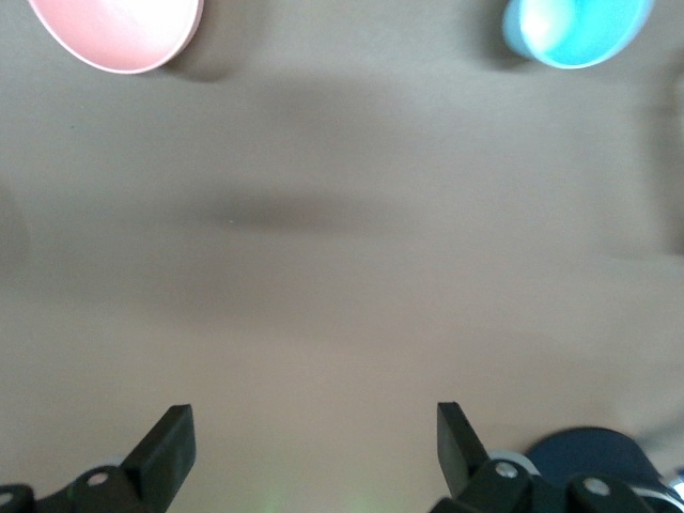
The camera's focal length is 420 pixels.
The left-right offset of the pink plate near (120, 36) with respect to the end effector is 18 centimeters to the left.
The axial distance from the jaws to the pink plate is 22 centimeters.
